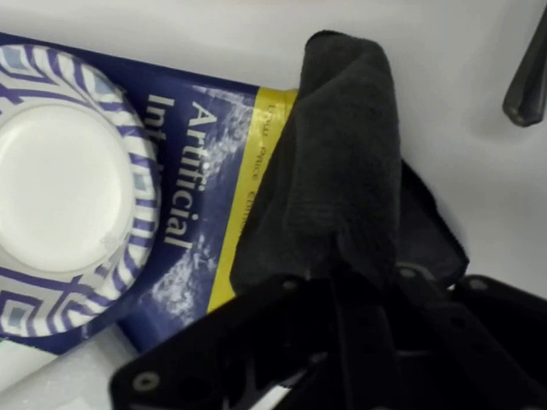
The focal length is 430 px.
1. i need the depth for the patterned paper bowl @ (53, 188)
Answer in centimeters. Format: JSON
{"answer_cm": 25.4}
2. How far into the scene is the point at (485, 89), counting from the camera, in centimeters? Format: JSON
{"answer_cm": 25.5}
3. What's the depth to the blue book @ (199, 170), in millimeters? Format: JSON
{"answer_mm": 240}
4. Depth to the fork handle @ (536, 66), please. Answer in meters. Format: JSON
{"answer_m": 0.248}
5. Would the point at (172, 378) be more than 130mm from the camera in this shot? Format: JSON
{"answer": false}
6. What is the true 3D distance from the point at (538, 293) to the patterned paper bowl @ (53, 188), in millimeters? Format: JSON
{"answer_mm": 297}
